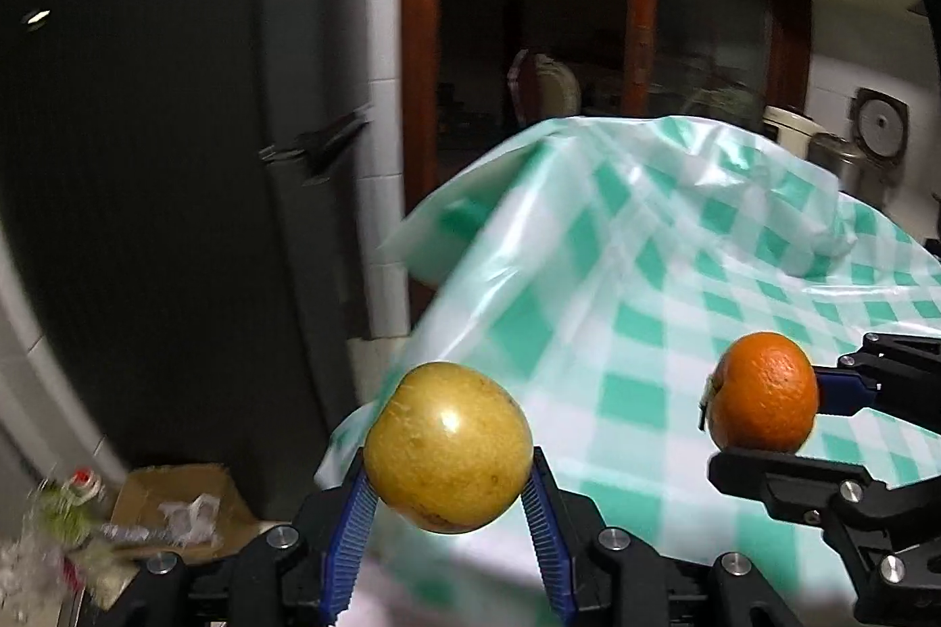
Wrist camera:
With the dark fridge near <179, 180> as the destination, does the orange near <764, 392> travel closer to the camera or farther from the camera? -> farther
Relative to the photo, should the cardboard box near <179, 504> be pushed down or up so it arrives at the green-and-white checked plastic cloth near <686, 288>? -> up
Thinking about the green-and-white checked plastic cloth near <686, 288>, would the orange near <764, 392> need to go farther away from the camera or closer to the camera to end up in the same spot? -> farther
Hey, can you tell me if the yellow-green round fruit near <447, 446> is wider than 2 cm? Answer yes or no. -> yes
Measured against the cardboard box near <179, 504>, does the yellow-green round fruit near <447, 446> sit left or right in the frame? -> right
